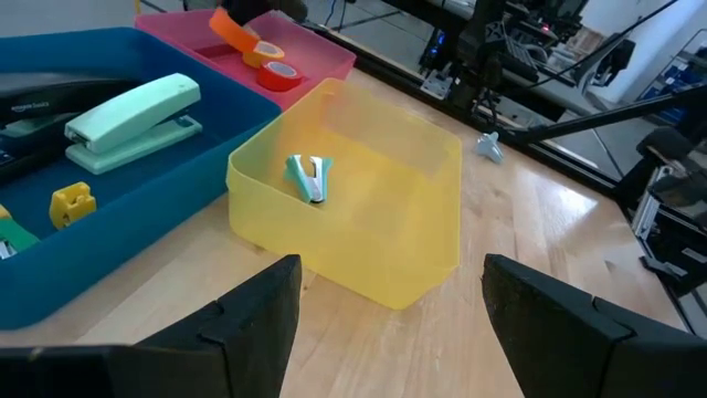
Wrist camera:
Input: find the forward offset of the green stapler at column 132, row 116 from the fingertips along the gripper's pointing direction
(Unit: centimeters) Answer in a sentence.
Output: In the gripper's forward direction, the gap from the tips to the green stapler at column 132, row 116 measures 19.9 cm.
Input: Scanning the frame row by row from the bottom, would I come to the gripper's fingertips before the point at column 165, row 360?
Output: No.
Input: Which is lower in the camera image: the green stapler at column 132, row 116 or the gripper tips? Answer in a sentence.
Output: In the camera image, the gripper tips appear lower than the green stapler at column 132, row 116.
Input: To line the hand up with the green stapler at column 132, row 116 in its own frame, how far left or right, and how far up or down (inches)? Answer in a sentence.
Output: The sideways and vertical offset from the gripper's axis to the green stapler at column 132, row 116 is 7.6 in left and 0.9 in up.
